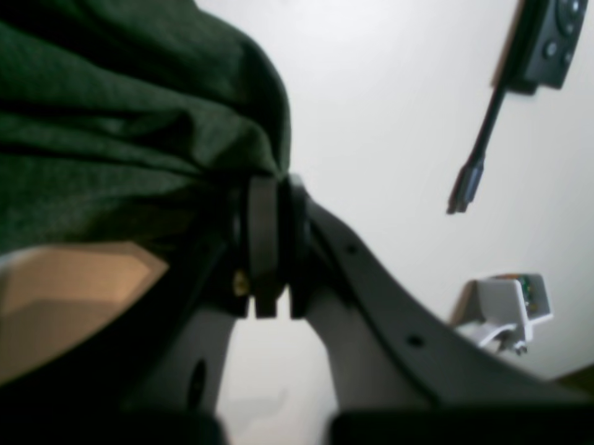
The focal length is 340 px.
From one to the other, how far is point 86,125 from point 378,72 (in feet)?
0.394

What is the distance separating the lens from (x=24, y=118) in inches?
3.49

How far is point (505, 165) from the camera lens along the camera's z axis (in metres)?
0.229

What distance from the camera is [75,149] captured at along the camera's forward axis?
95 millimetres

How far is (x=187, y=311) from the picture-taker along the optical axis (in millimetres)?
63

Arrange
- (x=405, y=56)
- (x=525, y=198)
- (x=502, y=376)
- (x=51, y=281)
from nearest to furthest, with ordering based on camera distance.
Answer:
1. (x=502, y=376)
2. (x=51, y=281)
3. (x=405, y=56)
4. (x=525, y=198)

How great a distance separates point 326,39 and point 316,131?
0.036 meters

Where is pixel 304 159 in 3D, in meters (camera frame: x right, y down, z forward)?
(0.003, -0.028, 0.150)

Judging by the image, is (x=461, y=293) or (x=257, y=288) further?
(x=461, y=293)

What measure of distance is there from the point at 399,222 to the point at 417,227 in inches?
0.68

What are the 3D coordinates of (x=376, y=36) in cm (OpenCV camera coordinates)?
(3.4, -8.0, 14.7)

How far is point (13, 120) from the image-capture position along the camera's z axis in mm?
87

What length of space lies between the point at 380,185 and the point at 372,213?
0.015 meters

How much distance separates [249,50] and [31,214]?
81mm

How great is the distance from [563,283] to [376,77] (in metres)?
0.312

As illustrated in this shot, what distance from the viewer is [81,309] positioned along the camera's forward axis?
12.4cm

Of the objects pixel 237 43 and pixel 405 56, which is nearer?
pixel 237 43

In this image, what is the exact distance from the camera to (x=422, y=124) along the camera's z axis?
17.9cm

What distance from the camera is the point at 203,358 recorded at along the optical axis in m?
0.072

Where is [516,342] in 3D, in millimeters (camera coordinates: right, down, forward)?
(174, 95, 279)

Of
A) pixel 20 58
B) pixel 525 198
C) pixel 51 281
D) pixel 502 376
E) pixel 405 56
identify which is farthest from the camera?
pixel 525 198

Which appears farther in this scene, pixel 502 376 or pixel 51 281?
pixel 51 281

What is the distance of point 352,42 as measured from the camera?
0.466 feet
